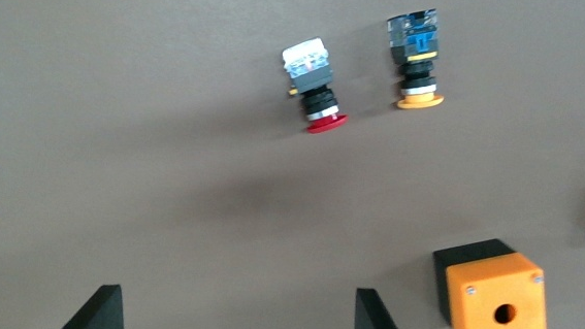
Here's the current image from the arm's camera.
### Robot self-check: advance 30 centimetres in gripper direction; still short of the orange box seen at column 493, row 301? Return JSON.
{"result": false}

### Camera view: the orange box seen at column 493, row 301 left or right of the gripper? Return JSON.
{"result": "right"}

### Tell me the up/down offset of the orange box seen at column 493, row 301 relative to the end effector's line of sight in the wrist image. (Unit: cm) Return JSON. Count up as positive.
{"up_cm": -9.5}

